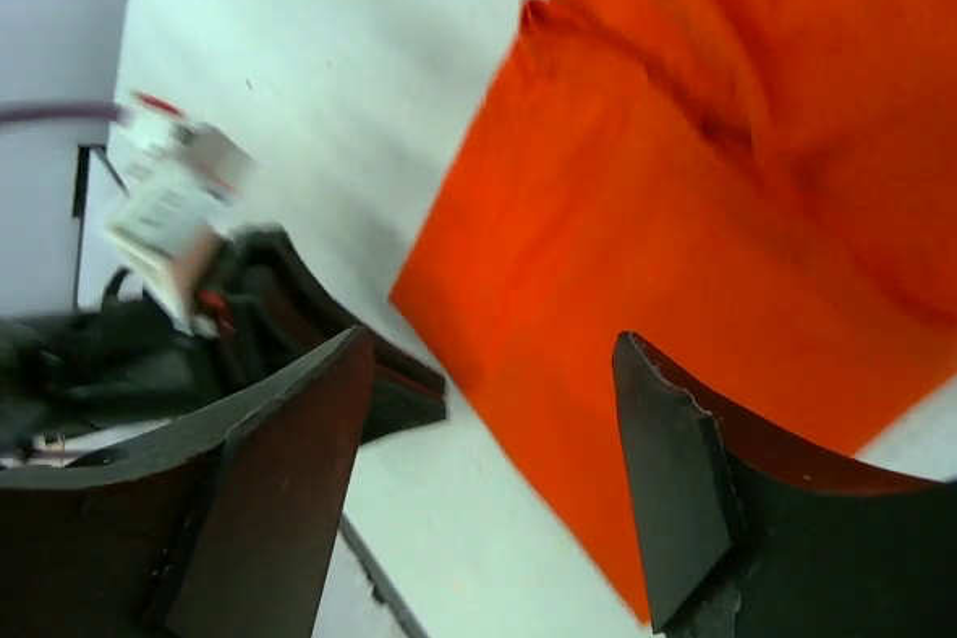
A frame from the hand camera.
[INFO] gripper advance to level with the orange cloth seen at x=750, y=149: 10.3cm
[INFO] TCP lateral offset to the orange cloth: Right by 9.2cm
